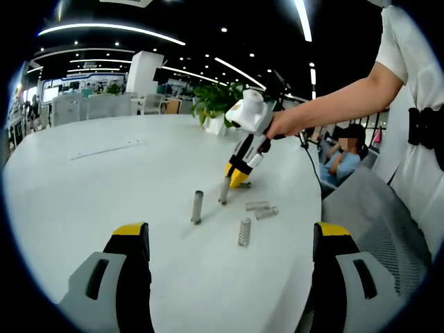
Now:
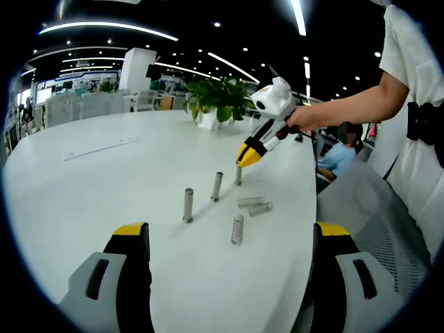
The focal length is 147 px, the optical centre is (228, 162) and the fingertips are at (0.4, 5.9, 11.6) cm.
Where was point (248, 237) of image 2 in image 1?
[254, 240]
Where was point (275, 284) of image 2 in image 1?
[278, 286]
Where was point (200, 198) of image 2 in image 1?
[209, 200]
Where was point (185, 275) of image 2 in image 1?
[191, 275]
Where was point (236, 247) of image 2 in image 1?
[242, 249]
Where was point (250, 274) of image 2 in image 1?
[256, 276]
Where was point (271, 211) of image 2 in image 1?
[277, 215]
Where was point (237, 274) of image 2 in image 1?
[243, 275]
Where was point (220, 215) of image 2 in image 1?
[228, 218]
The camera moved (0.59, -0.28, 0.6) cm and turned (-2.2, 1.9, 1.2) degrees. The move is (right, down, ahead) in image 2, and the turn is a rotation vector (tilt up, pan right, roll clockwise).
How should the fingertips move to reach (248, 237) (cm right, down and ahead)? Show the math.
Same point in image 1: (254, 240)
Lens distortion: too large to triangulate
Depth by eye ~ 20.5 cm
Right of the camera ~ 3.0 cm
Down from the camera ~ 11.6 cm
Offset = (right, down, depth) - fingertips = (3.0, 11.6, 20.5) - (0.4, 5.9, 11.6) = (2.6, 5.7, 8.9) cm
Between the fingers? no
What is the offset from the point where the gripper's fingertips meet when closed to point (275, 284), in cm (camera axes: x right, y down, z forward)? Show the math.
Same point in image 1: (278, 286)
Lens distortion: too large to triangulate
Depth by eye ~ 13.3 cm
Right of the camera ~ 6.0 cm
Down from the camera ~ 15.6 cm
Offset = (right, down, depth) - fingertips = (6.0, 15.6, 13.3) - (0.4, 5.9, 11.6) = (5.6, 9.7, 1.7) cm
Between the fingers? no
